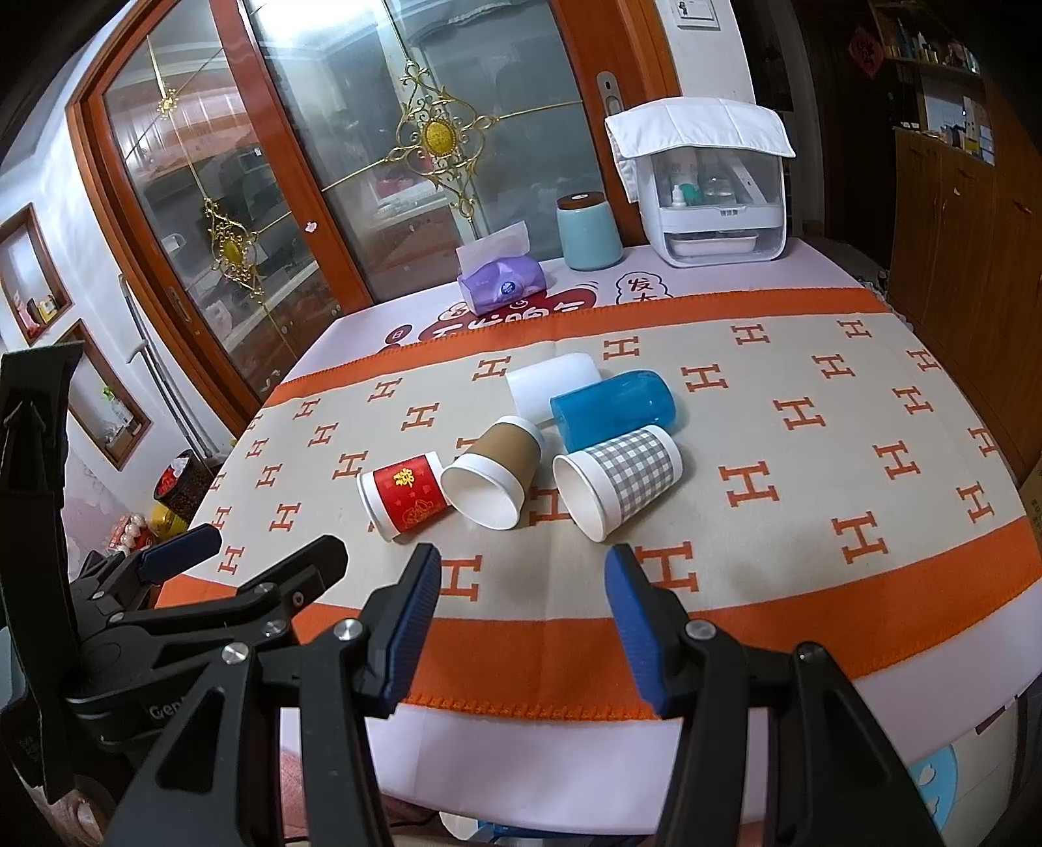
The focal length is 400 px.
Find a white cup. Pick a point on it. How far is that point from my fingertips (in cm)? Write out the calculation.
Where the fingertips would meet: at (525, 558), depth: about 12.9 cm
White cup: at (553, 384), depth: about 38.6 cm
Ahead = object depth - fingertip depth = 38.6 - 12.9 = 25.7 cm
Right of the fingertips: about 3.0 cm
Down from the fingertips: about -9.9 cm
Straight-line distance = sqrt(ahead^2 + right^2 + down^2) = sqrt(25.7^2 + 3.0^2 + (-9.9)^2) = 27.7 cm
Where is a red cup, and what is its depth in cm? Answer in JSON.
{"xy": [405, 492], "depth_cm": 33.6}
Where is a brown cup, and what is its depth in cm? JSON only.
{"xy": [498, 466], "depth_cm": 31.6}
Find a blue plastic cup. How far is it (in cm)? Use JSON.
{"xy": [615, 405], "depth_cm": 33.7}
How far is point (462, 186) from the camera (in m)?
0.70
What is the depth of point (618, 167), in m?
0.60
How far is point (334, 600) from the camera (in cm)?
33.6
